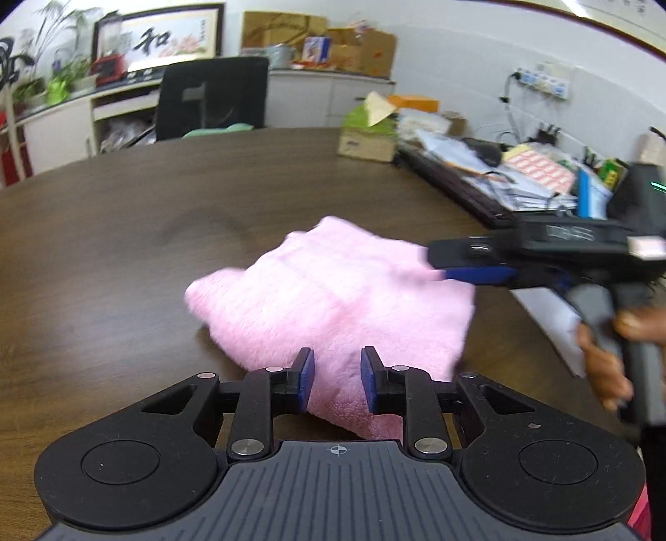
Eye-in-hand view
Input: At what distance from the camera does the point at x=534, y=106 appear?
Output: about 35.8 in
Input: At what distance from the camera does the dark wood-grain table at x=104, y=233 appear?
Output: about 10.5 in
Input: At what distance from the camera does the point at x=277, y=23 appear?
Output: about 57.7 in
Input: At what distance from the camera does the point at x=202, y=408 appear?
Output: about 2.9 in
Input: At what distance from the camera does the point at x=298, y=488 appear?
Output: about 1.8 in
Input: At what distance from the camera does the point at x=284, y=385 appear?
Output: about 4.1 in
